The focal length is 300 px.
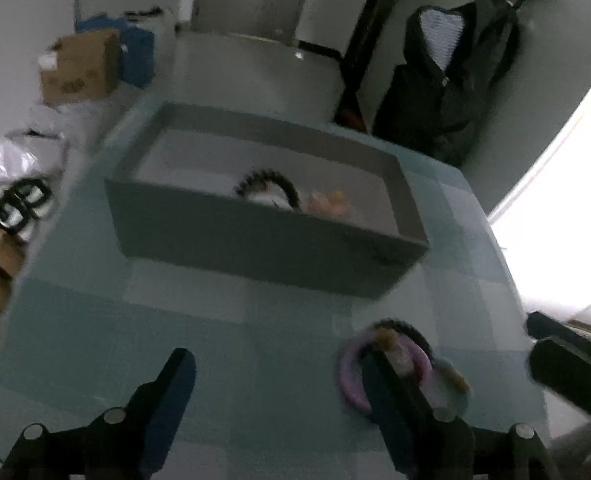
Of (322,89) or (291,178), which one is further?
(322,89)

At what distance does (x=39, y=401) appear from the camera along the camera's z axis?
97mm

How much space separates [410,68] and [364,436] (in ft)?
1.891

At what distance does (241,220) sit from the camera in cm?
14.8

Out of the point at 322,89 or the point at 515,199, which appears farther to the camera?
the point at 322,89

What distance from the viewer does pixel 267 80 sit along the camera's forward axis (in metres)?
1.446

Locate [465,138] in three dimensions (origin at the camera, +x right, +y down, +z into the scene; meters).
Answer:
(0.321, -0.201, 0.485)

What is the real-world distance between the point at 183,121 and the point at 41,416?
213 millimetres

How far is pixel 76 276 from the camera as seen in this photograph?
0.490 feet

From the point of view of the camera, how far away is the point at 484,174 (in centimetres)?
48.1

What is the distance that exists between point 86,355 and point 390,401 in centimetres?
14.9

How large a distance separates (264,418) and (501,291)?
261 mm

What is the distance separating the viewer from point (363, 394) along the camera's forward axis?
0.152 metres

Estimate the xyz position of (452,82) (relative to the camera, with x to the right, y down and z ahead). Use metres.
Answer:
(0.282, -0.293, 0.439)

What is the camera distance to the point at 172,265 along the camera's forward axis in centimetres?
17.5

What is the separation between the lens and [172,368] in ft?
0.287

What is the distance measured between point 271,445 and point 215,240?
113 millimetres

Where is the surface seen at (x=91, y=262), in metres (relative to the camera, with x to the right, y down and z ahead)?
(-0.127, 0.010, 0.158)

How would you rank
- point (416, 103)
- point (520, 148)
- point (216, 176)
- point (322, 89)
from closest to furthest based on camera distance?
point (216, 176), point (520, 148), point (416, 103), point (322, 89)

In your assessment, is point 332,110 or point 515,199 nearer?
point 515,199

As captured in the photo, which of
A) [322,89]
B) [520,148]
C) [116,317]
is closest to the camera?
[116,317]

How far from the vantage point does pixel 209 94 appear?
1197mm

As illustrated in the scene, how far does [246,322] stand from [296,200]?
9.7cm
